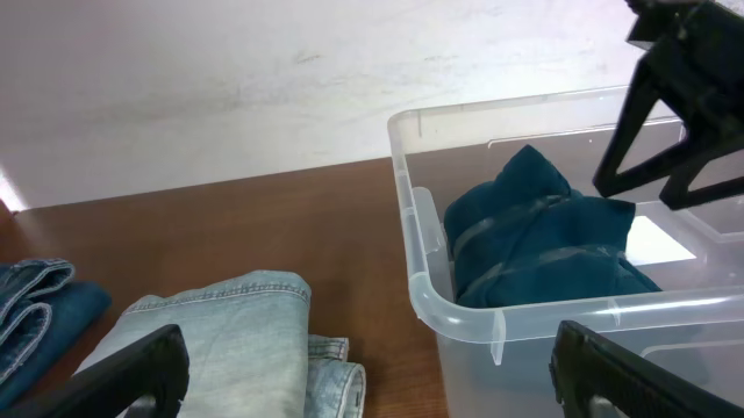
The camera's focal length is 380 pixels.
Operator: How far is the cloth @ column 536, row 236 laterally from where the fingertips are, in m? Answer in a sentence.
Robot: The TCP must translate sideways to align with the cloth @ column 536, row 236, by 0.120 meters right.
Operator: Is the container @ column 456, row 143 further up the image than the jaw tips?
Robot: Yes.
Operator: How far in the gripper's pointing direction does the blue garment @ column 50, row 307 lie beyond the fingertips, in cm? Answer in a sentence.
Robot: The approach-axis offset between the TCP and the blue garment @ column 50, row 307 is 16.5 centimeters.
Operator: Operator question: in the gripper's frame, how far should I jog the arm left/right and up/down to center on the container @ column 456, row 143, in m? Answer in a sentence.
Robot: Aligning the claw with the container @ column 456, row 143 in the gripper frame takes 0.079 meters right and 0.028 meters down.
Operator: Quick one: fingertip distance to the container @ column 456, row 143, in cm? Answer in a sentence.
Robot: The distance from the fingertips to the container @ column 456, row 143 is 29.2 centimeters.
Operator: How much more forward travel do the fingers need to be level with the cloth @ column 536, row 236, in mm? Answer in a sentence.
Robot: Measured along the approach axis, the fingertips are short of the cloth @ column 536, row 236 by 169 millimeters.
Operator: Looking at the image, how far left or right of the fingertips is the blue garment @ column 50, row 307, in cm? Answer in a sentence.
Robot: To line the gripper up with the blue garment @ column 50, row 307, it needs to move 26.1 centimeters left.
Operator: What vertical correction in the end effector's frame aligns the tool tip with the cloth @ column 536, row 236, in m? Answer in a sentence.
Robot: The TCP, moving up or down in the gripper frame to center on the cloth @ column 536, row 236, needs to go 0.066 meters down.
